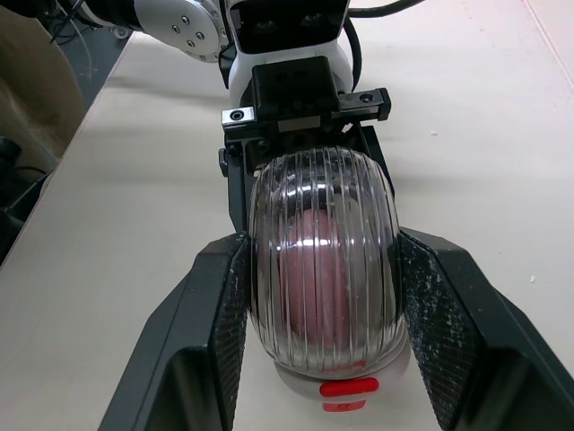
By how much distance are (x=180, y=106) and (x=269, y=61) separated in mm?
146

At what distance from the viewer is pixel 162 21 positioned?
0.23 metres

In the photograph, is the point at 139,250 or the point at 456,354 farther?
the point at 139,250

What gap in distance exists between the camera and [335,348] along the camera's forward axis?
91 mm

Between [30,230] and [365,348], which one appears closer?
[365,348]

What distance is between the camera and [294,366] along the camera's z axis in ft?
0.31

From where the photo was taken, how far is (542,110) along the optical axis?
0.26 meters

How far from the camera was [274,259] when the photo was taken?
9.6cm

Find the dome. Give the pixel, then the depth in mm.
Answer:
(322,269), 90 mm

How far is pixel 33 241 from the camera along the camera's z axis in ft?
0.72

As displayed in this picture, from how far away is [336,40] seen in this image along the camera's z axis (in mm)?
153

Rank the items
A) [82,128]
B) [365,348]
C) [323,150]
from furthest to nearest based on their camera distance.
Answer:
1. [82,128]
2. [323,150]
3. [365,348]

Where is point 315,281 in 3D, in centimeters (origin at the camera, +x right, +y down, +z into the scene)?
(0.7, 1.7, 9.0)

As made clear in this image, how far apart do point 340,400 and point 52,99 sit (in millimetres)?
999

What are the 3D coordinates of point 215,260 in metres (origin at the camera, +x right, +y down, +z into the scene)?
(-0.017, 0.010, 0.080)

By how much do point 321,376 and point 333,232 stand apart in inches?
1.54

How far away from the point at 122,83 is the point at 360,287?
29.3 cm

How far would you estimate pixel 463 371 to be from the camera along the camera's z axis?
0.06m
